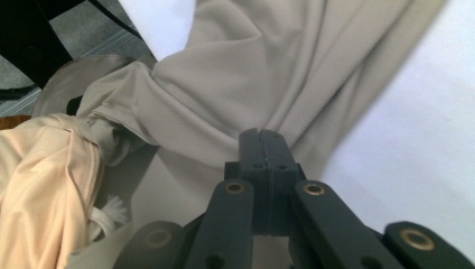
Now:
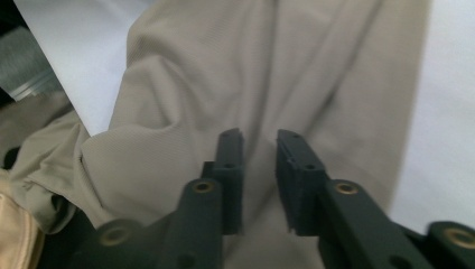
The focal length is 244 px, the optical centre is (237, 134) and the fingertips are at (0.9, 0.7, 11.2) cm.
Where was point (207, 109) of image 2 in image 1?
[273, 40]
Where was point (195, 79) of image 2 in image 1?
[263, 13]
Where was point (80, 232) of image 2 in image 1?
[135, 164]
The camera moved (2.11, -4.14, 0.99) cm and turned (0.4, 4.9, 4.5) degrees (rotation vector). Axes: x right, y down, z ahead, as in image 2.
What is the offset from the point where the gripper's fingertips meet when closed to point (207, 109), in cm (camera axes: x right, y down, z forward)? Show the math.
In image 1: (273, 40)
Lens distortion: small
Corrected for the turn = (273, 40) rotated by (-0.4, -4.9, -4.5) degrees = (245, 41)
Shift in y = 41 - 109 = -68 px
Pixels from centre = 41 - 134 = -93 px
Depth = (focal length * move down - pixels from centre * move ahead) / shift = (244 * (-4.14) - (-93) * 0.99) / (-68) = (-1010.16 - (-92.07)) / (-68) = -918.09 / (-68) = 13.5 cm
Right of the camera = (x - centre x) * depth / focal length = (207 - 237) * 13.5 / 244 = -1.7 cm
Down from the camera = (y - centre y) * depth / focal length = (109 - 134) * 13.5 / 244 = -1.4 cm
From the fingertips = (right, down, depth) - fingertips = (-1.7, -1.4, 13.5) - (0.9, 0.7, 11.2) = (-2.6, -2.1, 2.3) cm
Between the fingers? no
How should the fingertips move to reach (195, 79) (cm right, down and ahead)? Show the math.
In image 1: (263, 13)
Lens distortion: small
Corrected for the turn = (263, 13) rotated by (-0.4, -4.9, -4.5) degrees = (233, 15)
Shift in y = 15 - 79 = -64 px
Pixels from centre = 15 - 134 = -119 px
Depth = (focal length * move down - pixels from centre * move ahead) / shift = (244 * (-4.14) - (-119) * 0.99) / (-64) = (-1010.16 - (-117.81)) / (-64) = -892.35 / (-64) = 13.9 cm
Right of the camera = (x - centre x) * depth / focal length = (195 - 237) * 13.9 / 244 = -2.4 cm
Down from the camera = (y - centre y) * depth / focal length = (79 - 134) * 13.9 / 244 = -3.1 cm
From the fingertips = (right, down, depth) - fingertips = (-2.4, -3.1, 13.9) - (0.9, 0.7, 11.2) = (-3.3, -3.8, 2.7) cm
Between the fingers? no
